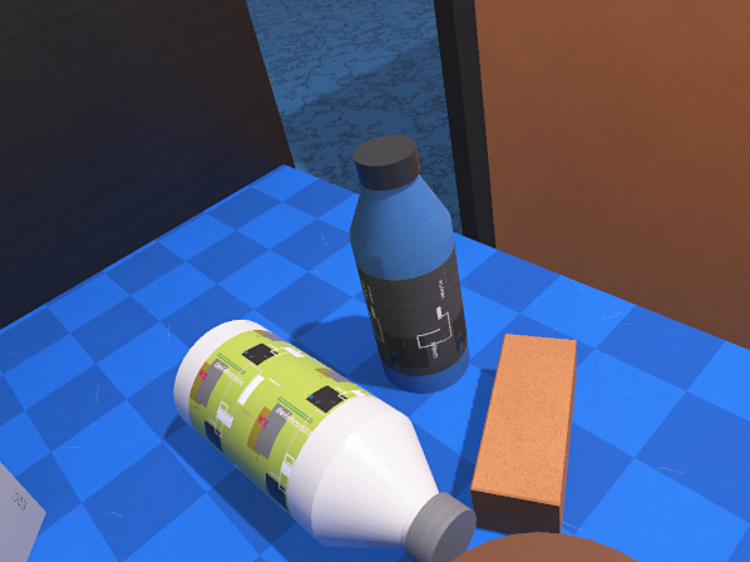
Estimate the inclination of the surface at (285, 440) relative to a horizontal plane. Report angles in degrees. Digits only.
33
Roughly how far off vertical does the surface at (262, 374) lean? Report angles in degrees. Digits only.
88
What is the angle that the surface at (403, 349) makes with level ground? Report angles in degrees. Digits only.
90
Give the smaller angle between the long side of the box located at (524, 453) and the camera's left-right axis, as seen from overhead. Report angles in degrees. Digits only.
72
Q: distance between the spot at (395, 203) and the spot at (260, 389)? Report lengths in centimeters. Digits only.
11
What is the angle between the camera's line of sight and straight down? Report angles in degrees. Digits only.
52
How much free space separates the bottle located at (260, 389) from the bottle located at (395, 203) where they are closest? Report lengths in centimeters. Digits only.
3
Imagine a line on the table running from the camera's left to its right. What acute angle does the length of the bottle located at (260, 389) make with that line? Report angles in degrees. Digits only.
43
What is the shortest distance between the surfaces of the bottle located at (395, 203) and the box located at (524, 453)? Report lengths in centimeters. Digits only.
2
